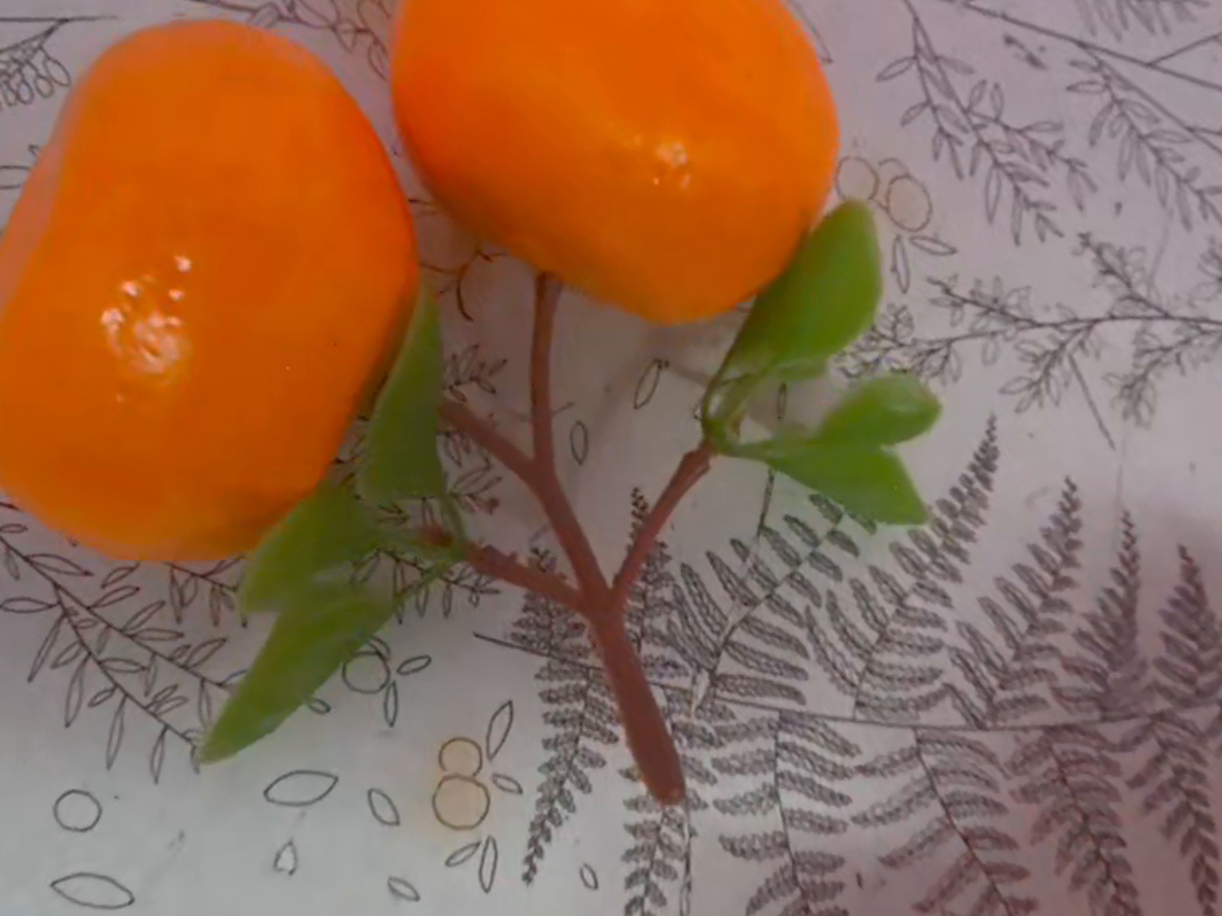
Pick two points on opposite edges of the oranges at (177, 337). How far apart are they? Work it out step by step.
Actual size ≈ 6.1 cm
Endpoints: (73, 539), (320, 63)
Size in the image = sqrt((320 - 73)^2 + (539 - 63)^2) = 536 px
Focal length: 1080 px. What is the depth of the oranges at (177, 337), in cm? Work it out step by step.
Depth = focal length * actual size / size in the image = 1080 * 6.1 / 536 = 12.3 cm
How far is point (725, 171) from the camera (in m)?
0.14
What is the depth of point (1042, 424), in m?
0.20
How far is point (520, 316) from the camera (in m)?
0.18
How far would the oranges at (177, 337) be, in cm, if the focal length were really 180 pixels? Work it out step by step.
Depth = focal length * actual size / size in the image = 180 * 6.1 / 536 = 2.0 cm
